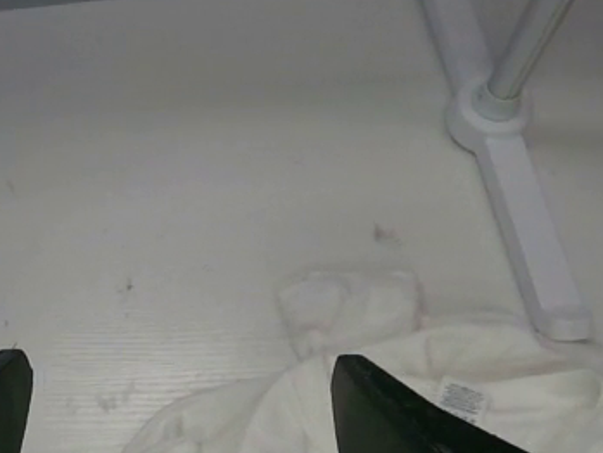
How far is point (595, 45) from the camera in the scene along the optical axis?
603 mm

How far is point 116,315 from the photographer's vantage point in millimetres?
478

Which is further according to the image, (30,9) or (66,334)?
(30,9)

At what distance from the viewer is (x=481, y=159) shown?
0.539m

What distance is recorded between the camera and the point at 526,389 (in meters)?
0.421

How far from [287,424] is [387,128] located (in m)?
0.260

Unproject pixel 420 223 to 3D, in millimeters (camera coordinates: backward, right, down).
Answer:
(-523, 87, -1)

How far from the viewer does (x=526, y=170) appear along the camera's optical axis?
1.719 feet

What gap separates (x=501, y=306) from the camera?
0.496 m

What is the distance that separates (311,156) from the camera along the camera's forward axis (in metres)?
0.546

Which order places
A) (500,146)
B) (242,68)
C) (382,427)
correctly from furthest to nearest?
(242,68) > (500,146) > (382,427)

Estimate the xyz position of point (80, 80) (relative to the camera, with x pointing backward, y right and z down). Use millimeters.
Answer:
(-573, -190, -126)

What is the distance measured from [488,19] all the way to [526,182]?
170 mm

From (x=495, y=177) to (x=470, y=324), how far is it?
0.401 ft

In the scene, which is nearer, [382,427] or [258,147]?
[382,427]

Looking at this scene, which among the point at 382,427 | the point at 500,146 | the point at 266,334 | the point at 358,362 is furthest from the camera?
the point at 500,146

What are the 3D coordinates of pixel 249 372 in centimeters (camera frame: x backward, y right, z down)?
(-46.4, -3.6, 10.2)

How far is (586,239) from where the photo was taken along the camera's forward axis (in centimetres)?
52.3

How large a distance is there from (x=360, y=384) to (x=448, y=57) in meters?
0.493

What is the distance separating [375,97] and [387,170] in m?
0.069

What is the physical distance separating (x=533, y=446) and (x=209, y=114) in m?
0.342

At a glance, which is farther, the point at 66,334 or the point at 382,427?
the point at 66,334

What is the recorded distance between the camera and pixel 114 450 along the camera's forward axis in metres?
0.434
